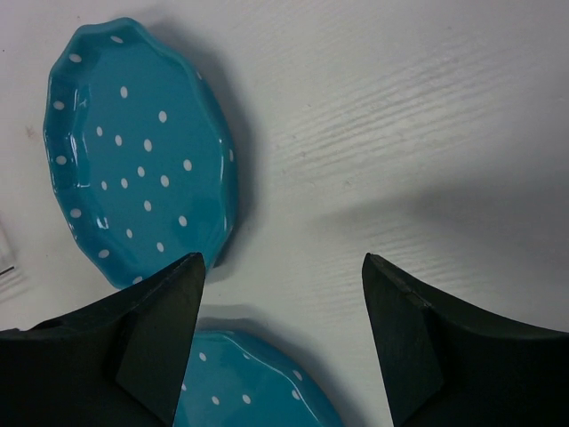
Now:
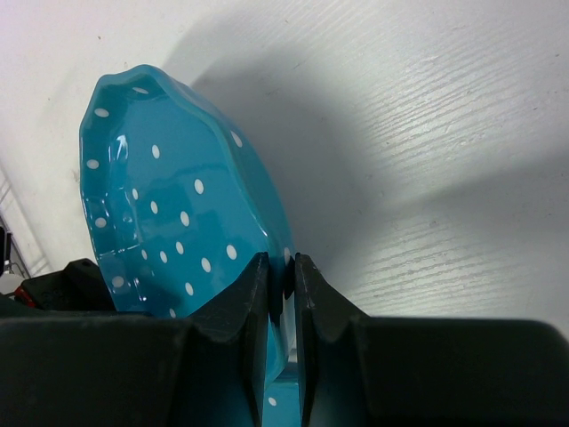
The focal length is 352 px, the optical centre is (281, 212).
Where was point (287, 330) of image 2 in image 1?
moved
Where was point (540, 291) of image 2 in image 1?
[430, 248]
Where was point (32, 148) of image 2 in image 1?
out of view
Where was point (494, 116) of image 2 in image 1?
[398, 82]
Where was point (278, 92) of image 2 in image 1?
[217, 53]
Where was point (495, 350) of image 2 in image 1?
on the gripper
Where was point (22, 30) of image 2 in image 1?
out of view
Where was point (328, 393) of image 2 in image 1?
on the gripper
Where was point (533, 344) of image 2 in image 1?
on the gripper
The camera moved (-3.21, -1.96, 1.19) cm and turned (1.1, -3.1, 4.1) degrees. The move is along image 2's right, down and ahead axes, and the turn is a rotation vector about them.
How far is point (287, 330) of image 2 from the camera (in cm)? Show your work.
Match in image 1: it moved, so can't triangulate
Depth: about 14.4 cm
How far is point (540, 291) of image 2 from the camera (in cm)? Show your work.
Match in image 1: (430, 248)
Lens distortion: small
Without the rotation = (430, 248) rotated by (-1.1, 3.1, -4.1) degrees = (456, 244)
Parallax in x = 456 - 540 = -84 px
Pixels from centre = 456 - 281 = 175 px
Depth = (focal length * move right - pixels from centre * move ahead) / parallax = (352 * (-3.21) - 175 * 1.19) / (-84) = (-1129.92 - 208.25) / (-84) = -1338.17 / (-84) = 15.9 cm
